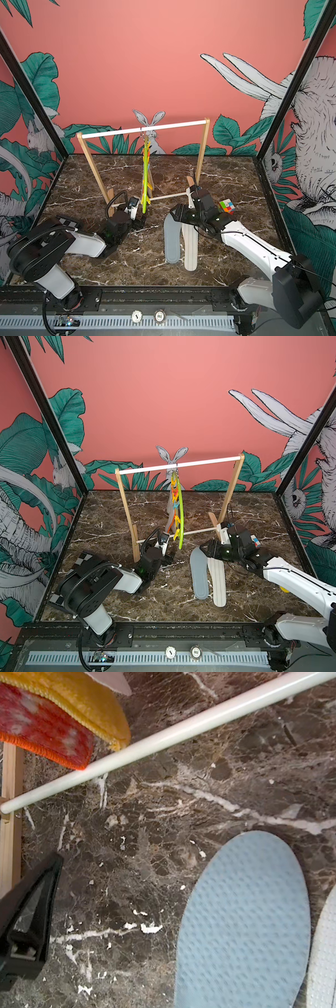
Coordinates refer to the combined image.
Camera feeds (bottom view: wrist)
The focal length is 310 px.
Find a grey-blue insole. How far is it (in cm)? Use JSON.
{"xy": [238, 922], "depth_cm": 21.3}
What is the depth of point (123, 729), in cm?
26.4
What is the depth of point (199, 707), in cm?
25.6
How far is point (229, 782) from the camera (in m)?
0.23
